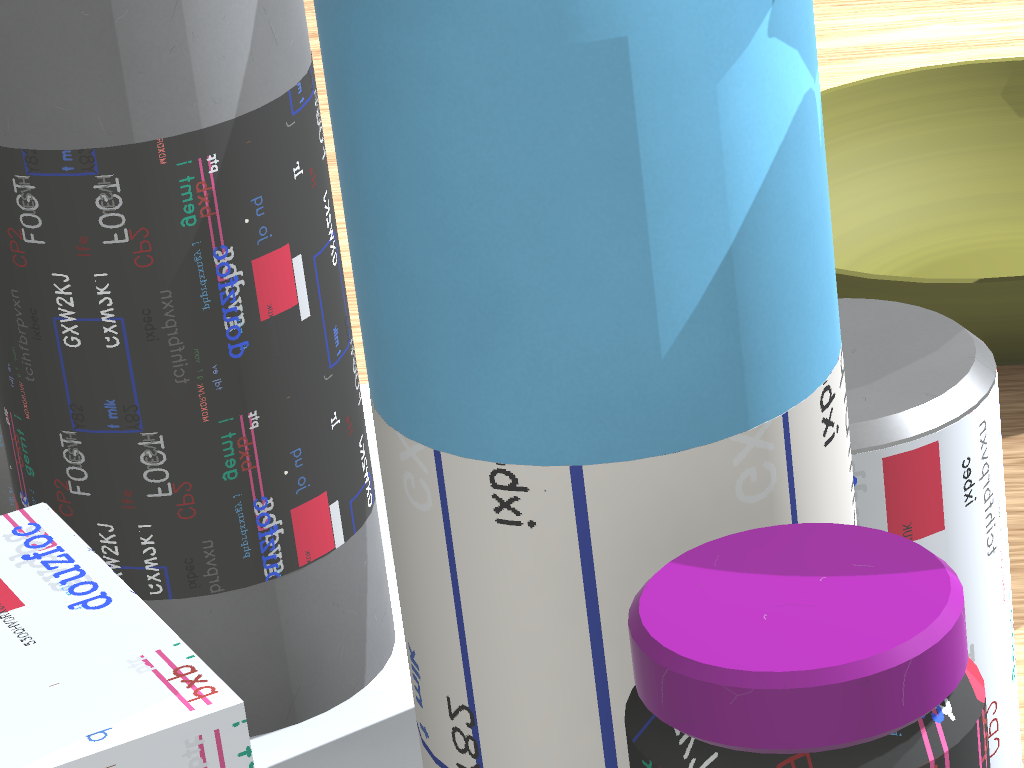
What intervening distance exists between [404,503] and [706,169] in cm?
9.1

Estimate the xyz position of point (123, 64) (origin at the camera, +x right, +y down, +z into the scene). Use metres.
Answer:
(-0.086, -0.071, 0.795)

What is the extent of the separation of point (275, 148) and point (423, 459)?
0.196 m

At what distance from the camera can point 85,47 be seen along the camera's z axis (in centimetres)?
79.3

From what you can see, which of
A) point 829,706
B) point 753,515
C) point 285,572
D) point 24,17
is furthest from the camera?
point 285,572

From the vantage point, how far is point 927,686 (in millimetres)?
571

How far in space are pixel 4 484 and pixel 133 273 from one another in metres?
0.190

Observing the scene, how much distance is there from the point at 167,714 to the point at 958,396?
317 mm

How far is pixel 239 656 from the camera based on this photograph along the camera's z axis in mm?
858

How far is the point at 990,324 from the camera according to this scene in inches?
38.00

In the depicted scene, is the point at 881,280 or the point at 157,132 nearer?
the point at 157,132

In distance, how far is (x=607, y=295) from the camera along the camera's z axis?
612 mm

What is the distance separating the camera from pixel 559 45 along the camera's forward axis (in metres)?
0.593

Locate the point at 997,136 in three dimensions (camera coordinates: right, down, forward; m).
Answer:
(0.150, -0.077, 1.107)

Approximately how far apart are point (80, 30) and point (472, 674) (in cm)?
20.9

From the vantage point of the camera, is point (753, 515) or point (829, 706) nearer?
point (829, 706)

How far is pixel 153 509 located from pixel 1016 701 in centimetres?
20.6

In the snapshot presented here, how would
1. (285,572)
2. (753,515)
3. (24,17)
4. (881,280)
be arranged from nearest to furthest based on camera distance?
(753,515)
(24,17)
(285,572)
(881,280)

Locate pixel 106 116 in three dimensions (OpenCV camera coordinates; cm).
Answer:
(-9.1, -6.0, 80.0)

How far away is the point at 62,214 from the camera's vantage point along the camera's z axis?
0.811 meters

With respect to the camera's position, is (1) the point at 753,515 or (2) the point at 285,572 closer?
(1) the point at 753,515

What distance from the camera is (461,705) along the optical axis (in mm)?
661

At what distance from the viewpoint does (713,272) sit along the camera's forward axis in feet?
2.020
